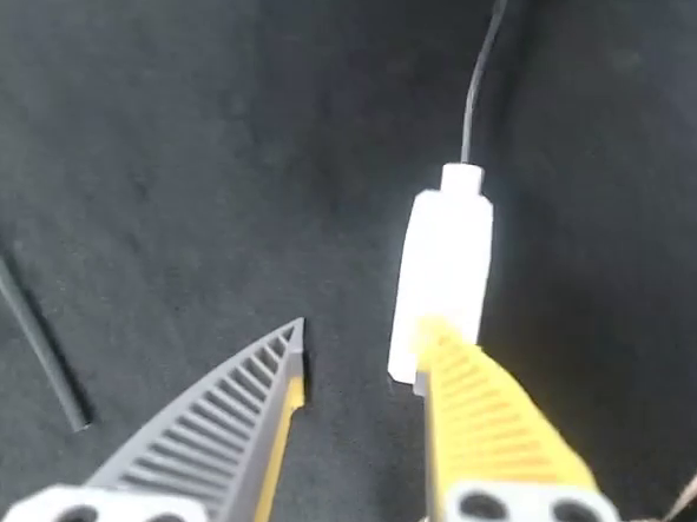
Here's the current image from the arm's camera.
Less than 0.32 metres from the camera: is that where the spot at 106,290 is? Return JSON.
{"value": true}

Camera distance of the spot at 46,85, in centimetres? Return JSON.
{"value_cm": 16.3}

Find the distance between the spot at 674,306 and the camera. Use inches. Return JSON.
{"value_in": 6.2}

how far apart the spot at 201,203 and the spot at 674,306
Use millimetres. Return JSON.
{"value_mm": 143}

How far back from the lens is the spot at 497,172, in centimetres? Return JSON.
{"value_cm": 15.6}

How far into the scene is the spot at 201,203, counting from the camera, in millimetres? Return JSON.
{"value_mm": 165}

